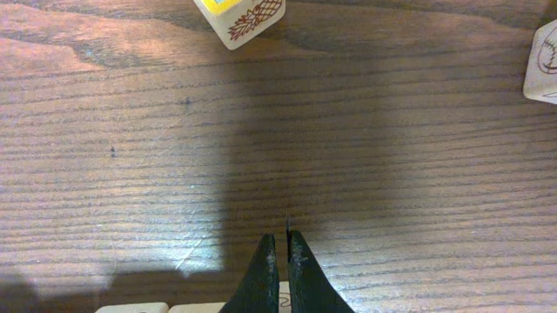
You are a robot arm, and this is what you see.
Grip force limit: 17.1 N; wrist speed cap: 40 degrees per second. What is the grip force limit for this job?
17.1 N

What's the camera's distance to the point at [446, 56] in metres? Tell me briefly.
About 0.118 meters from the camera.

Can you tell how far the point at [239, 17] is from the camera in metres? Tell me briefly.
About 0.098 meters from the camera.

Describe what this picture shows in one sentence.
A dark gripper reaches in from the bottom over a brown wood-grain surface, with a few pale blocks partly in view around the edges, one of them with a yellow top.

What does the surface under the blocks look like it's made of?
Dark brown wood

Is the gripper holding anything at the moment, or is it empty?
It looks empty, with nothing held in its tips.

